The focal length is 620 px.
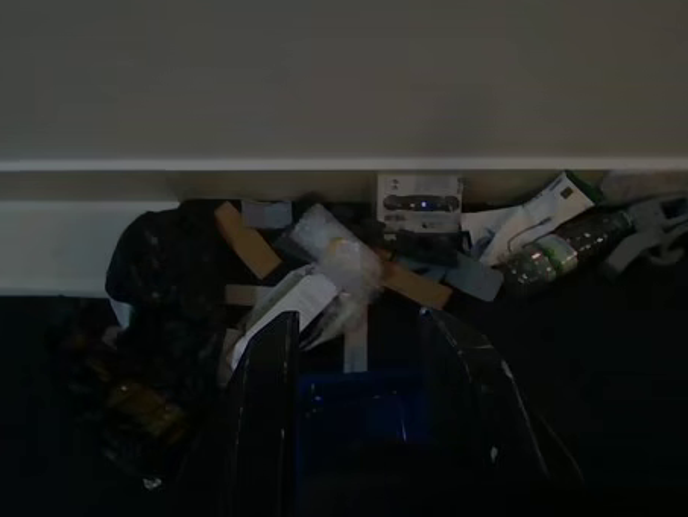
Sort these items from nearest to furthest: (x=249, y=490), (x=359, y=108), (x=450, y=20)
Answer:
(x=249, y=490)
(x=450, y=20)
(x=359, y=108)

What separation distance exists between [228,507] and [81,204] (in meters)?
0.93

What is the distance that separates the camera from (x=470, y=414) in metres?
0.09

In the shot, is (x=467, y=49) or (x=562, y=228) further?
(x=562, y=228)

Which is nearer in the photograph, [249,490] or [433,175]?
[249,490]

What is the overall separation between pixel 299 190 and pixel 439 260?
217mm

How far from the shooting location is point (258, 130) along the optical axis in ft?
2.52

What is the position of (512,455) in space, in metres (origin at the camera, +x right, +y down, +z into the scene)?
(0.024, 0.028, 0.088)

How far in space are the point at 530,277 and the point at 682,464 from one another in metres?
0.27

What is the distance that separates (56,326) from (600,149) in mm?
724

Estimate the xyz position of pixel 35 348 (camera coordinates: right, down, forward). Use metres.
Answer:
(-0.424, 0.125, 0.836)

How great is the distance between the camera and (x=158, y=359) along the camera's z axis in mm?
762

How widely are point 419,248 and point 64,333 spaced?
1.540ft

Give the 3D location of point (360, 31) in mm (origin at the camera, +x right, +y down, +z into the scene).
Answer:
(17, -228, 614)

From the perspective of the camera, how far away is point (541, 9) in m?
0.58

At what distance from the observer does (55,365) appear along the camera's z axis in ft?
2.54

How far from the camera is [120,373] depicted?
75.8cm

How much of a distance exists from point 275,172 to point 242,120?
0.10m

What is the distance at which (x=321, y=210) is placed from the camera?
838 mm

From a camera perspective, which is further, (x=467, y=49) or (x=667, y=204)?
(x=667, y=204)

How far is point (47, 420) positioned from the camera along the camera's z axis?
2.623 ft

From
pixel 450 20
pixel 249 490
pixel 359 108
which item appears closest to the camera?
pixel 249 490

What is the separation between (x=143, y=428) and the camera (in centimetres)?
74.3
